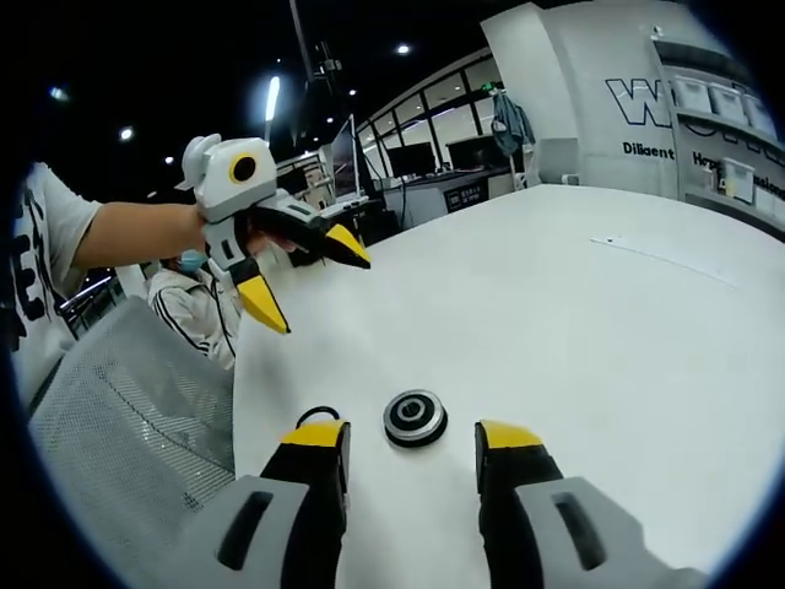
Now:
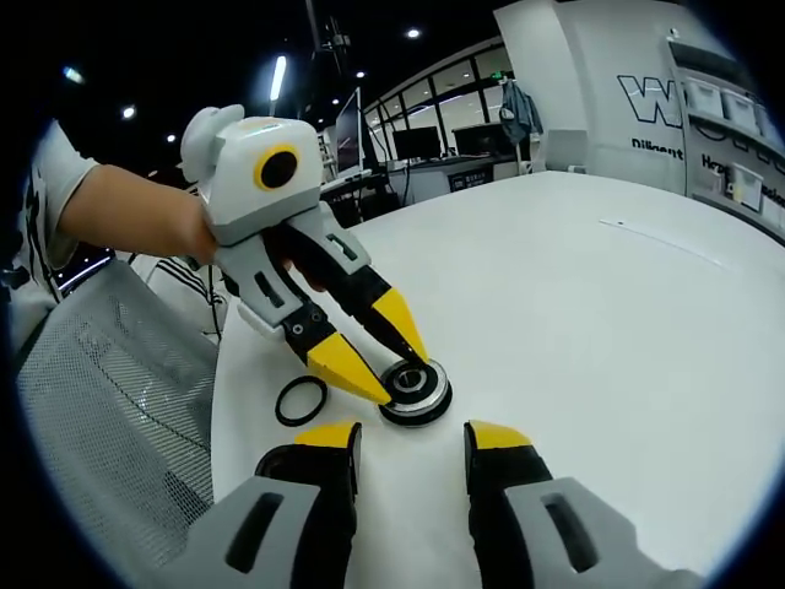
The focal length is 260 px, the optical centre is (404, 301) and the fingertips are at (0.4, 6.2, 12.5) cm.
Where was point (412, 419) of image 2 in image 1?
[414, 442]
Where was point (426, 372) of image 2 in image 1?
[424, 403]
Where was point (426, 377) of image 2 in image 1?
[424, 407]
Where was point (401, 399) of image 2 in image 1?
[404, 426]
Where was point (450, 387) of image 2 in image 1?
[446, 412]
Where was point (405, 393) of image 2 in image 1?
[407, 421]
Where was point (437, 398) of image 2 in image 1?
[434, 423]
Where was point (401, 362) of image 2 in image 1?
[403, 394]
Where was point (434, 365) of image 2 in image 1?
[431, 396]
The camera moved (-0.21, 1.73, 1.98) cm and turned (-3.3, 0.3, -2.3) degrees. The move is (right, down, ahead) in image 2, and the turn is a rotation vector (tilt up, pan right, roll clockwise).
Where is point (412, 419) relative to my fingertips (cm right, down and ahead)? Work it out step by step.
Same point in image 1: (414, 442)
Lens distortion: too large to triangulate
Depth ≈ 13.1 cm
Right of the camera ≈ 0.5 cm
Down from the camera ≈ 6.4 cm
Offset = (right, down, depth) − fingertips = (0.5, 6.4, 13.1) − (0.4, 6.2, 12.5) = (0.1, 0.2, 0.6) cm
Would closing now pinch that exact spot? maybe
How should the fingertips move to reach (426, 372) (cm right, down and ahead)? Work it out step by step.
Same point in image 1: (424, 403)
Lens distortion: too large to triangulate
Depth ≈ 14.3 cm
Right of the camera = (x − centre x) × depth / focal length = (426 − 404) × 14.3 / 260 = 1.2 cm
Down from the camera = (y − centre y) × depth / focal length = (372 − 301) × 14.3 / 260 = 3.9 cm
Offset = (right, down, depth) − fingertips = (1.2, 3.9, 14.3) − (0.4, 6.2, 12.5) = (0.8, -2.3, 1.8) cm
Would closing now pinch that exact spot? no
